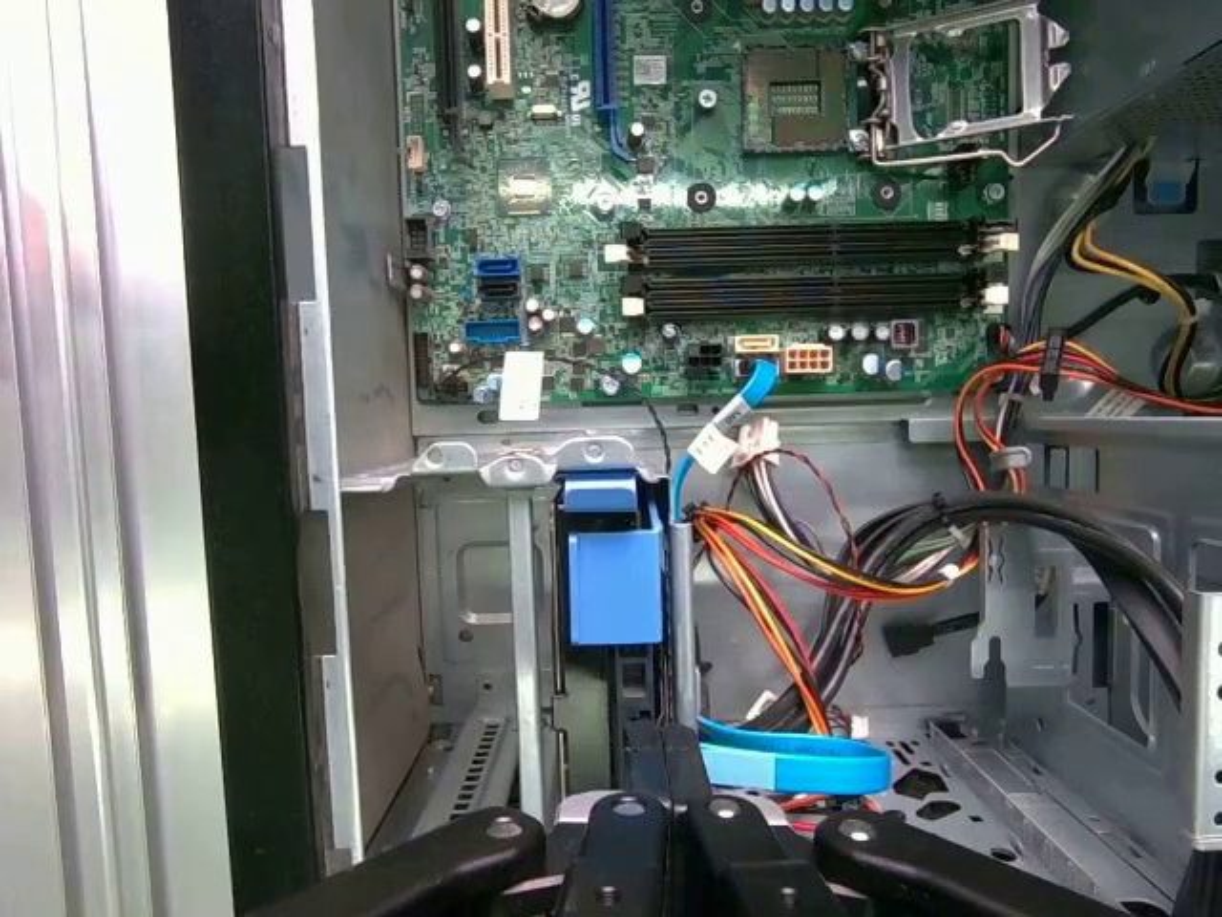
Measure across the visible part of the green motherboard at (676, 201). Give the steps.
True span ≈ 24.3 cm
Edge pixels: (403, 201), (1007, 201)
Span in pixels = 1007 - 403 = 604 px
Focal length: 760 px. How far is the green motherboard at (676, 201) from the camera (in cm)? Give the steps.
Distance = focal length · true span / span in pixels = 760 · 24.3 / 604 = 30.6 cm
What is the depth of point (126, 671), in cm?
33.6
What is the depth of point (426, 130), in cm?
30.0
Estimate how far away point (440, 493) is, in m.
0.33
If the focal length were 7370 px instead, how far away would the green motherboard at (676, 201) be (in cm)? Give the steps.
Distance = focal length · true span / span in pixels = 7370 · 24.3 / 604 = 296.5 cm
